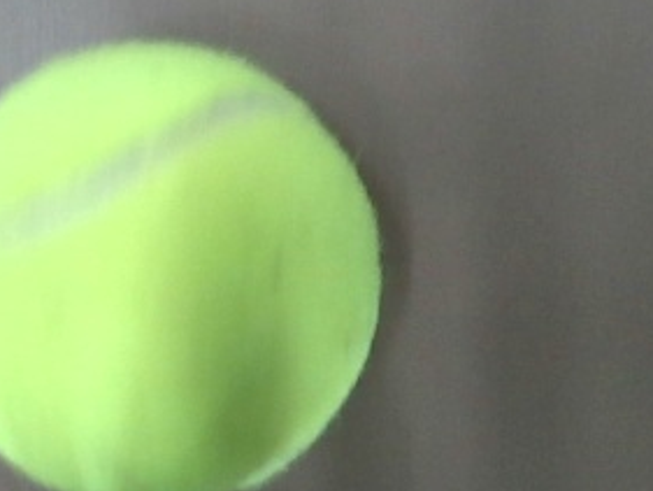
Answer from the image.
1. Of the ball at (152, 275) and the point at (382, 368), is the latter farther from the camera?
Yep
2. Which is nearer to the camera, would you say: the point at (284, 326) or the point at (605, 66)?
point at (284, 326)
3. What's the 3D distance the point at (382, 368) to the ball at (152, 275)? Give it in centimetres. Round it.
5
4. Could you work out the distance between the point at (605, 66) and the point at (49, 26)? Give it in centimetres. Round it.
10
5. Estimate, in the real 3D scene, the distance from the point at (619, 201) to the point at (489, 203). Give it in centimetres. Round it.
2
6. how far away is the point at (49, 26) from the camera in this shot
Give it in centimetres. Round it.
15
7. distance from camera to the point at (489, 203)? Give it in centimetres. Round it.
16
